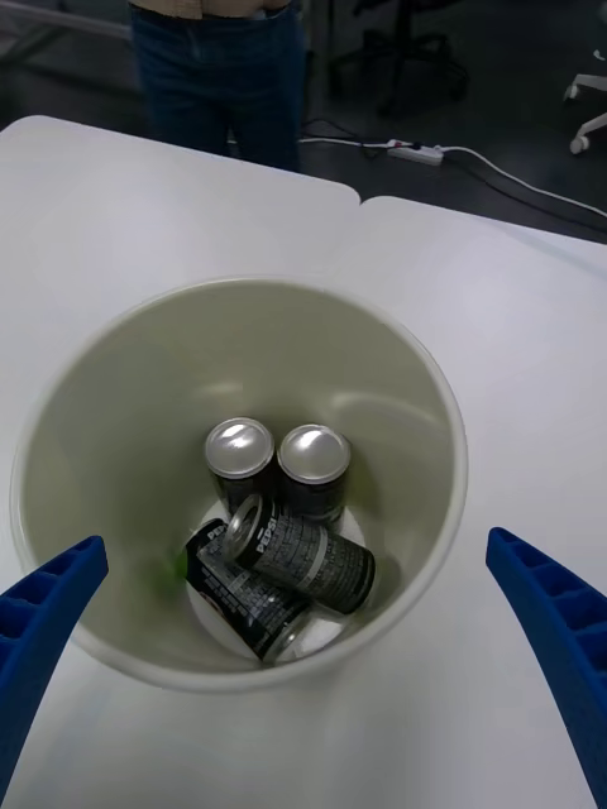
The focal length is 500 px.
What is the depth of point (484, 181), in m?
1.976
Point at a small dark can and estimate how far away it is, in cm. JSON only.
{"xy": [315, 468], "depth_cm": 31.2}
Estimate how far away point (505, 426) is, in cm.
48.2
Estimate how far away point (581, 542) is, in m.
0.421
